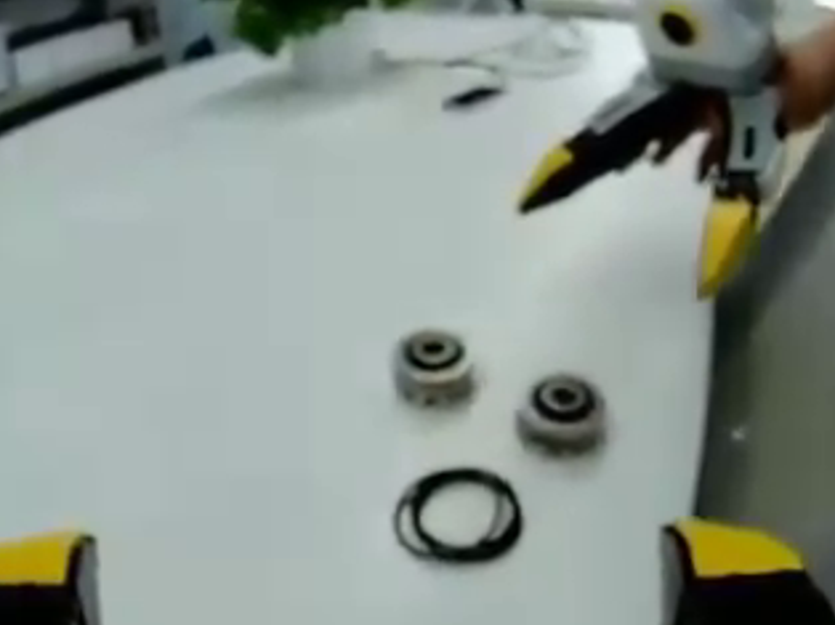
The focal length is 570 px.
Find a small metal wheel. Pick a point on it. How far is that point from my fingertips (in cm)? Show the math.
Where the fingertips would meet: at (387, 539), depth ≈ 11.6 cm
Small metal wheel: at (429, 365), depth ≈ 27.3 cm
Forward = object depth - fingertip depth = 27.3 - 11.6 = 15.7 cm
Right of the fingertips ≈ 2.5 cm
Down from the fingertips ≈ -1.4 cm
Total distance = √(forward² + right² + down²) = √(15.7² + 2.5² + (-1.4)²) = 16.0 cm
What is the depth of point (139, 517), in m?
0.222
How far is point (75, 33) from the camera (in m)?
2.194
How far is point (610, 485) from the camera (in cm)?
22.0
